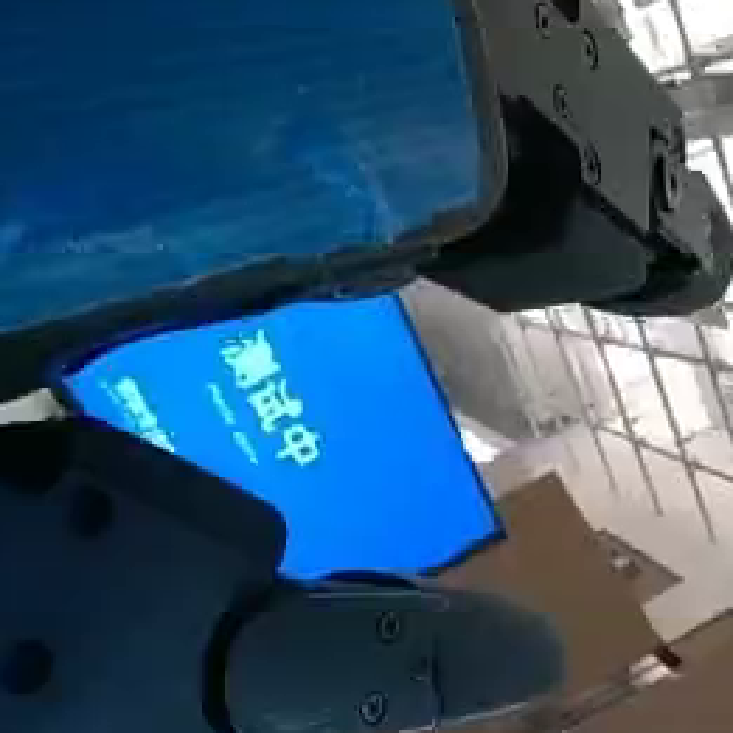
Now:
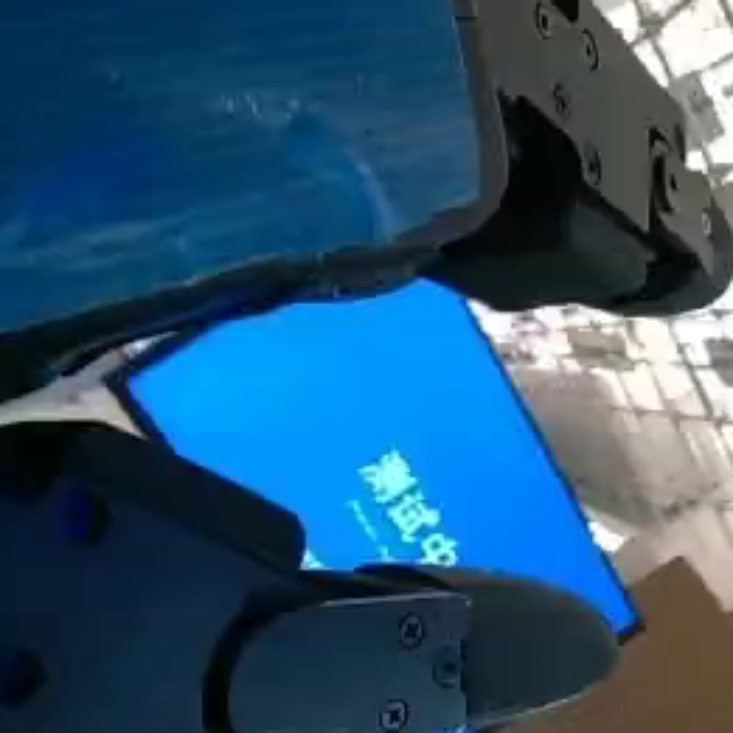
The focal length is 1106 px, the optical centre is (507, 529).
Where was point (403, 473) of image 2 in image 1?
[266, 358]
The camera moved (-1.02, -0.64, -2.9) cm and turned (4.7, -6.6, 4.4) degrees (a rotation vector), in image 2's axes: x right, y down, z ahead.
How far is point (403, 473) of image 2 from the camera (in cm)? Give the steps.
Same point in image 1: (266, 358)
Lens distortion: small
With the camera's turn undone = (266, 358) rotated by (-4.7, 6.6, -4.4) degrees = (390, 466)
Shift in x = 390 − 403 = -13 px
Pixels from centre = 390 − 507 = -117 px
Depth = (focal length × move right − pixels from centre × move ahead) ÷ shift = (1106 × (-1.02) − (-117) × (-2.9)) ÷ (-13) = (-1128.12 − 339.3) ÷ (-13) = -1467.42 ÷ (-13) = 112.9 cm
